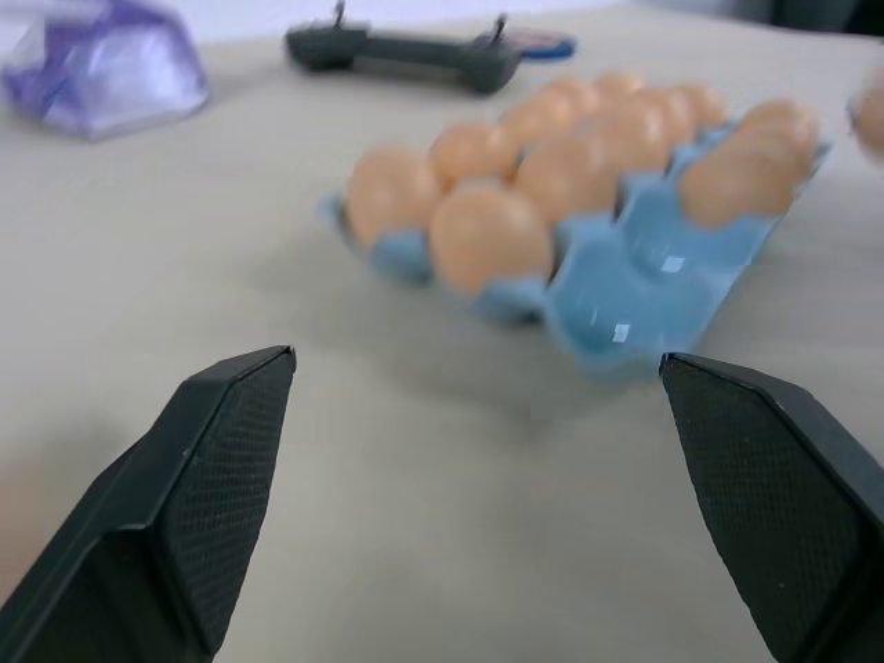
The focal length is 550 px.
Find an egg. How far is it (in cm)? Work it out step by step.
Pixel: (489, 235)
Edge pixels: (432, 252), (544, 224)
Span in pixels = sqrt((544 - 432)^2 + (252 - 224)^2) = 115 px
Actual span: about 3.8 cm
Depth = focal length * actual span / span in pixels = 550 * 3.8 / 115 = 18.2 cm
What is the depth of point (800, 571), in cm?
6.4
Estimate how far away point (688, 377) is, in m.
0.094
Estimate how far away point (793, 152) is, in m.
0.230
